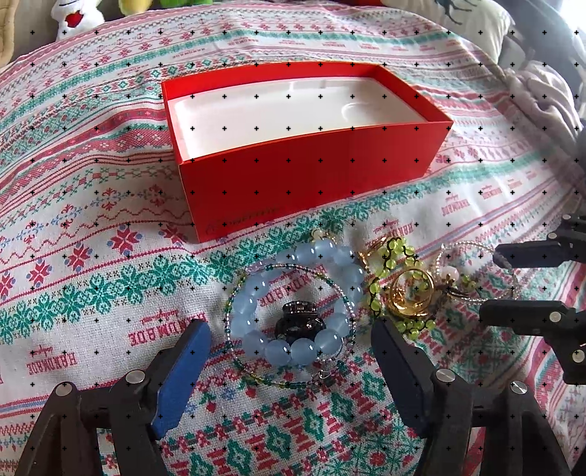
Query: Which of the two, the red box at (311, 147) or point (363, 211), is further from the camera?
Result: point (363, 211)
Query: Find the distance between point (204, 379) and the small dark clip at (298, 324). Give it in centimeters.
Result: 5.0cm
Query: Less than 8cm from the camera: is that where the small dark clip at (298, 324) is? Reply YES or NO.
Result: NO
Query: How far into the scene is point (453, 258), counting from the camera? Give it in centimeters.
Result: 16.1cm
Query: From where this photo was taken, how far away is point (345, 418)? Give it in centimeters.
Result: 10.5cm
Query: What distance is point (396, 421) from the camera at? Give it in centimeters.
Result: 10.1cm
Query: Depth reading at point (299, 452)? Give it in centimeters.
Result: 9.1cm
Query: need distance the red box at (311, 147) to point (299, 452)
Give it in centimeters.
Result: 13.9cm
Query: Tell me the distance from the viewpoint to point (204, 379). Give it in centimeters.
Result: 10.4cm
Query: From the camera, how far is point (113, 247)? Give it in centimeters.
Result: 11.5cm
